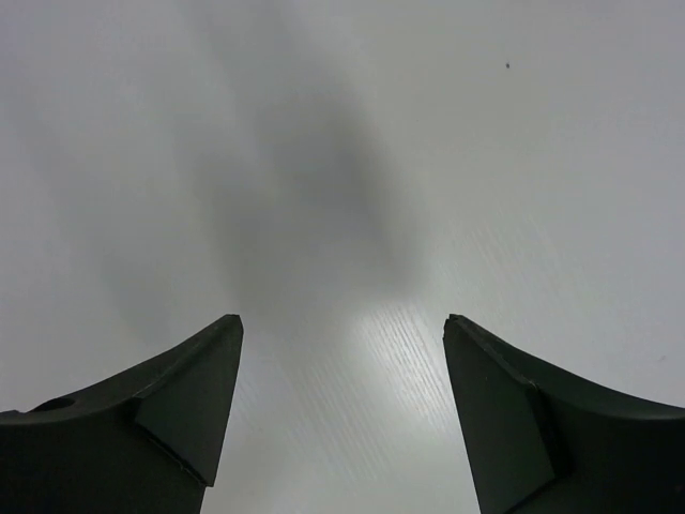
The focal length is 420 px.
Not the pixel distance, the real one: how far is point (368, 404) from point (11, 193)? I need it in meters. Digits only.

0.290

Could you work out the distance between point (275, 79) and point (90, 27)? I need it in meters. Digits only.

0.129

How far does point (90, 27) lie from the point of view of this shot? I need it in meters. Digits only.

0.279

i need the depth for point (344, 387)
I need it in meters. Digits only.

0.301

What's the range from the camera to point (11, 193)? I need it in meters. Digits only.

0.288

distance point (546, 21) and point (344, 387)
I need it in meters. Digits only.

0.287

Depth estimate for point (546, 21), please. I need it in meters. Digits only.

0.281

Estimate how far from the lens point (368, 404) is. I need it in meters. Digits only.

0.302

